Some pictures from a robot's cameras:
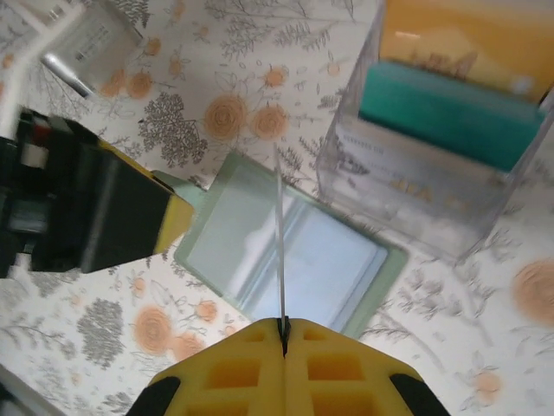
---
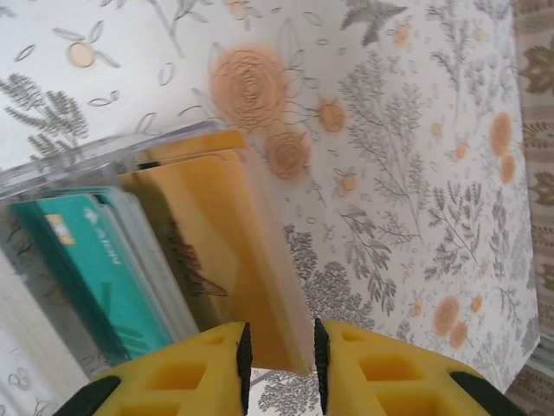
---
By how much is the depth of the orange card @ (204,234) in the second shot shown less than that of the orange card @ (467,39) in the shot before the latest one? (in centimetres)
5.2 cm
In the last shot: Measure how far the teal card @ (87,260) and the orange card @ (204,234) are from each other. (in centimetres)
3.6 cm
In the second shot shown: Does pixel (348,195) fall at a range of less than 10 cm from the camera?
no
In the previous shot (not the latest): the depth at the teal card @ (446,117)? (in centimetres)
17.3 cm
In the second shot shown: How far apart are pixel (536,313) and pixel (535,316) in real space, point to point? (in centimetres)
0.4 cm
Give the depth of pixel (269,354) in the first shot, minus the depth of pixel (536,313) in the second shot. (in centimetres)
-37.8 cm
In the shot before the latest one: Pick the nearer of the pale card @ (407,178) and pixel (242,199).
the pale card @ (407,178)
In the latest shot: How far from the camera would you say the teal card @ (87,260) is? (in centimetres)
10.2 cm
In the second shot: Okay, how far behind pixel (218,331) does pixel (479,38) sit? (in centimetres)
19.2 cm
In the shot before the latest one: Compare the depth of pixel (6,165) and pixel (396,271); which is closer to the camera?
pixel (6,165)
